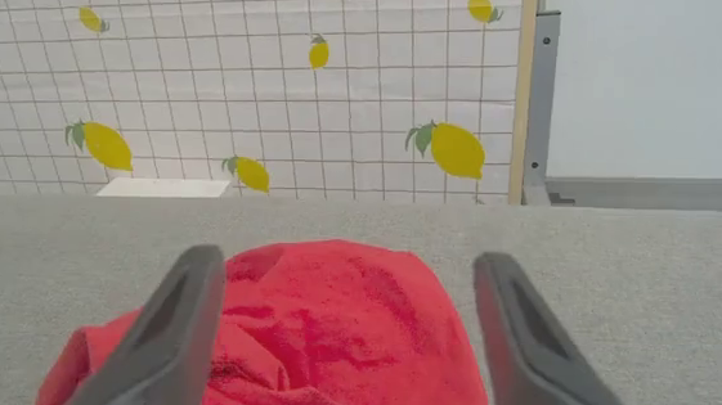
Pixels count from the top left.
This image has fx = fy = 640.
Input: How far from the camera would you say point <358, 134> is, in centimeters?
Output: Approximately 97.4 centimeters.
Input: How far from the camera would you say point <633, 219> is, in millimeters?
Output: Approximately 444 millimeters.
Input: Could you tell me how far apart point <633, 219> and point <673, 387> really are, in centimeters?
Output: Approximately 17.5 centimeters.
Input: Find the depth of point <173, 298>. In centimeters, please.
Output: Approximately 9.2 centimeters.
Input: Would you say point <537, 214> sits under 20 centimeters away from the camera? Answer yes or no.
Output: No.
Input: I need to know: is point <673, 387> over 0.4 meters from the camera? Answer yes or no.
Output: No.
